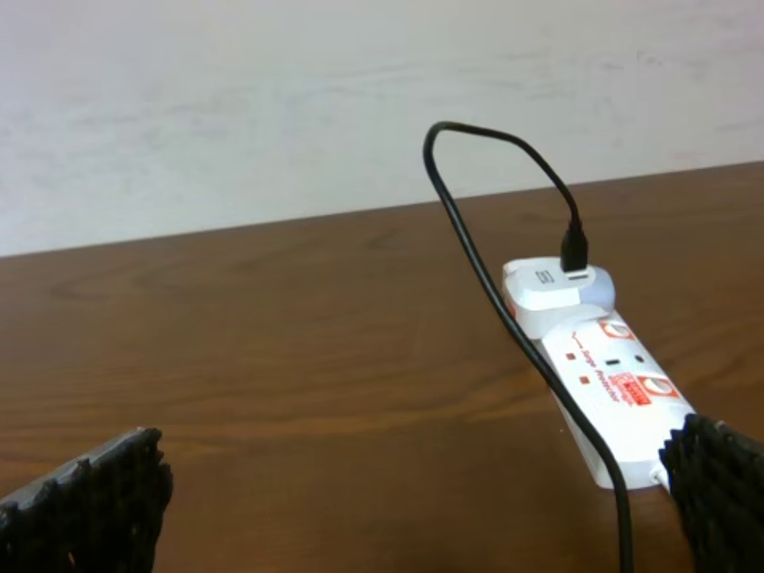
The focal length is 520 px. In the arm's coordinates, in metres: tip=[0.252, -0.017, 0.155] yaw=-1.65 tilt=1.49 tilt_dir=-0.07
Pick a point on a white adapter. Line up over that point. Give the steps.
White adapter: at (549, 288)
Spot straight below the gripper: below the picture
Offset right in the picture ≈ 0.087 m
Offset up in the picture ≈ 0.247 m
Picture right, in the arm's axes = (cos(yaw), sin(yaw)) = (cos(-1.65), sin(-1.65)) = (-0.079, -0.997)
Picture up, in the arm's axes = (-sin(yaw), cos(yaw)) = (0.997, -0.079)
Move = offset right × picture right + offset up × picture up = 0.087 × (-0.079, -0.997) + 0.247 × (0.997, -0.079) = (0.239, -0.106) m
Target = tip + move = (0.252, -0.017) + (0.239, -0.106) = (0.491, -0.123) m
Distance to move = √(0.239² + (-0.106)²) = 0.261 m
Lined up to begin with (within 0.02 m)? 0.261 ≥ 0.02, so no
